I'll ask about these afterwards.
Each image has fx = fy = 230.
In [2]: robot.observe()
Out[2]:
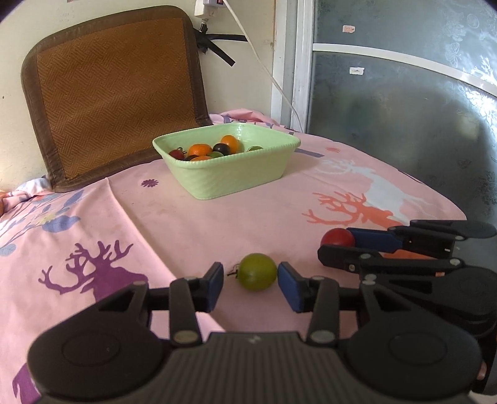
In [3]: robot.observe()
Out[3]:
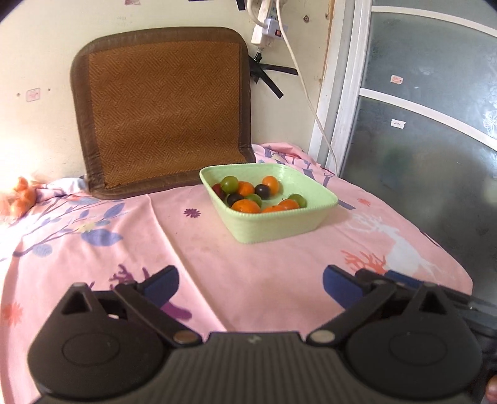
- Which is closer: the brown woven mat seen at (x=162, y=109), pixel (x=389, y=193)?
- the brown woven mat seen at (x=162, y=109)
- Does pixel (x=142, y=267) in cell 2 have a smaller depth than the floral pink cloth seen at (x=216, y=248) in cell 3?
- yes
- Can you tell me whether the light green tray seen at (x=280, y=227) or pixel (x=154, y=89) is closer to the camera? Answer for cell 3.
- the light green tray seen at (x=280, y=227)
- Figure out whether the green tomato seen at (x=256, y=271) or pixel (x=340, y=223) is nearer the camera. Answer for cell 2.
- the green tomato seen at (x=256, y=271)
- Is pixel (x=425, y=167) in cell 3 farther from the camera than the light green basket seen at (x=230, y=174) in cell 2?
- yes
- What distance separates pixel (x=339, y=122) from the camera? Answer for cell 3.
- 625 mm
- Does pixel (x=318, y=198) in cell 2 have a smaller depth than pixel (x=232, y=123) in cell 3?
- yes
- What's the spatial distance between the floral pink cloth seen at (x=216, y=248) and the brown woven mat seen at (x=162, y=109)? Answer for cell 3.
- 315 mm
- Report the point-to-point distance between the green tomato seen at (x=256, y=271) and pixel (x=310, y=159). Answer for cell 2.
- 288 mm
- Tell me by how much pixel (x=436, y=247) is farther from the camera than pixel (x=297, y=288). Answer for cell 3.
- 107 mm
